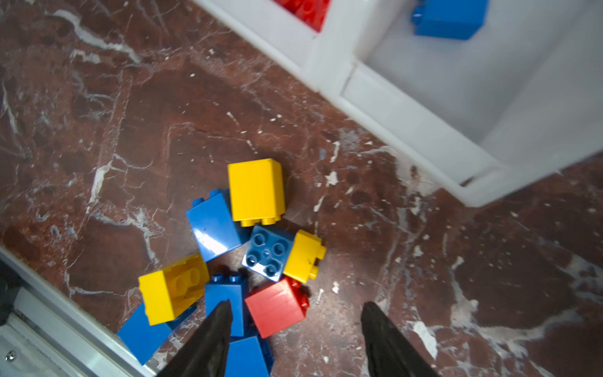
Find the distance between the spot at pixel column 97, row 44 and the camera. (in centimeters) Format: JSON
Answer: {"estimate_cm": 20.6}
What's the range from the camera to the spot at pixel column 320, row 158? (in centimeters) Format: JSON
Answer: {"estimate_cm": 17.2}
I want the depth gap: how far behind the red lego near column 276, row 305 is the spot at pixel column 152, row 16? (in centimeters) Format: JSON
Answer: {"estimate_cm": 3.3}
Is the single blue lego near column 450, row 17 farther from the camera than the spot at pixel column 395, row 331, or is it the other way around? Format: JSON
Answer: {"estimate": "single blue lego near column 450, row 17"}
Judging from the image, how far is the red lego near column 276, row 305 from the single blue lego near column 450, row 17? (in centimeters) Format: JSON
Answer: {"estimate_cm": 22.2}
Between the spot at pixel column 395, row 331 and the spot at pixel column 183, row 48, how far is it? (in centimeters) Format: JSON
Answer: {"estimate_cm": 24.4}
the depth at the spot at pixel column 316, row 111? (in centimeters) Format: JSON
Answer: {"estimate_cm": 17.3}
